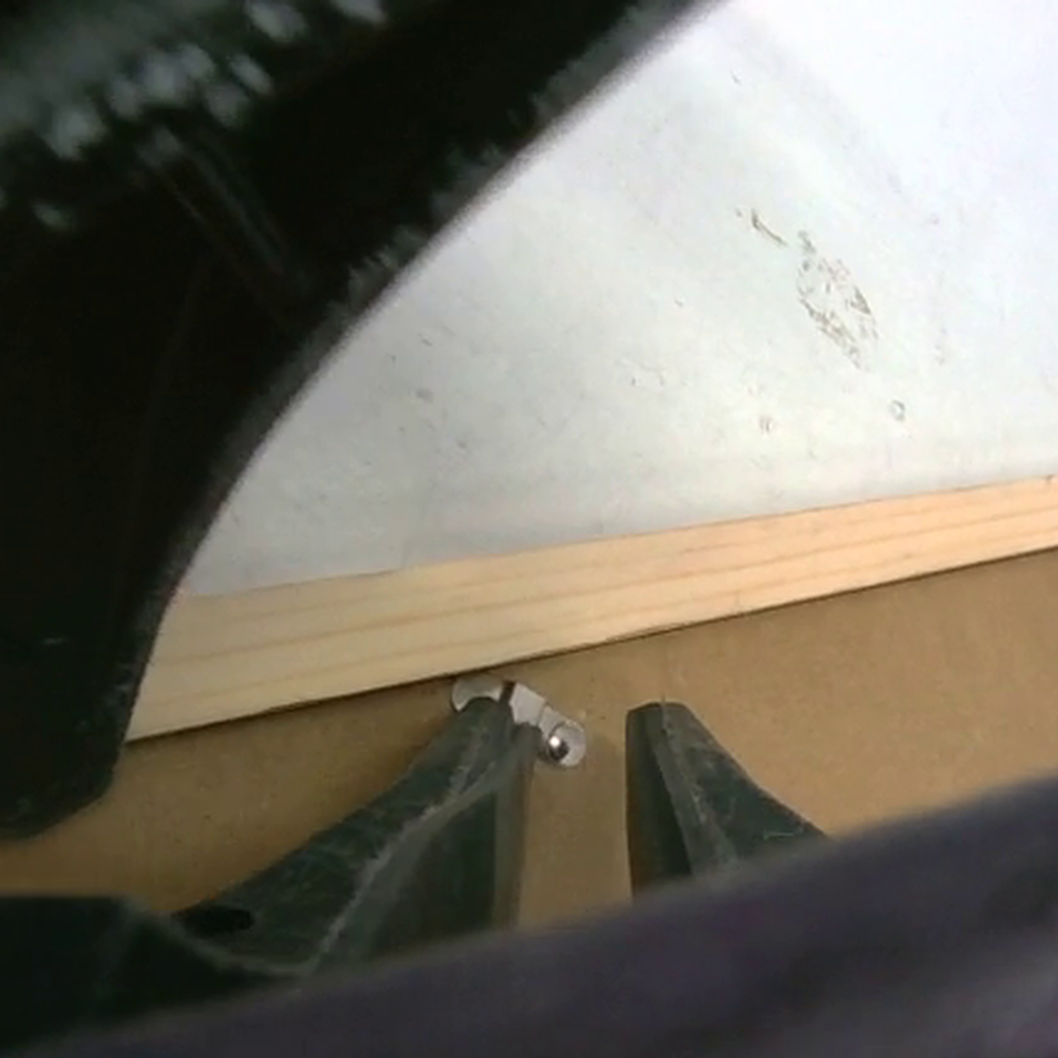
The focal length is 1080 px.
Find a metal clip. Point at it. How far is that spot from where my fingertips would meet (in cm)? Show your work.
Where the fingertips would meet: at (575, 723), depth ≈ 14.9 cm
Metal clip: at (564, 742), depth ≈ 16.1 cm
Forward = object depth - fingertip depth = 16.1 - 14.9 = 1.2 cm
Right of the fingertips ≈ -0.2 cm
Down from the fingertips ≈ 0.4 cm
Total distance = √(forward² + right² + down²) = √(1.2² + (-0.2)² + 0.4²) = 1.3 cm
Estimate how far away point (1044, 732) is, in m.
0.22
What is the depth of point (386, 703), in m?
0.15
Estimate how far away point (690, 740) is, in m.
0.12
